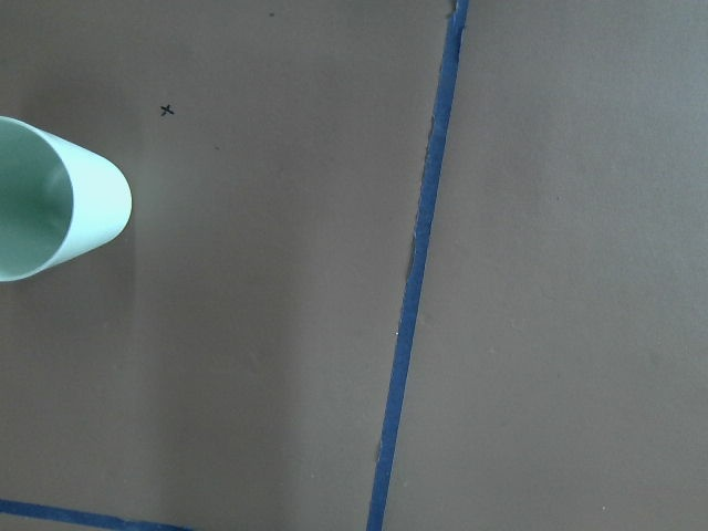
The camera is separated from the spot at <472, 53> by 30.3 centimeters.
Seen from the camera, the spot at <656, 30> lies at a depth of 30.0 centimeters.
Seen from the camera, the spot at <639, 476> lies at a depth of 33.2 centimeters.
The image puts the spot at <556, 74> at a depth of 30.4 centimeters.
The distance from the spot at <639, 476> to the spot at <656, 30> is 27.8 centimeters.
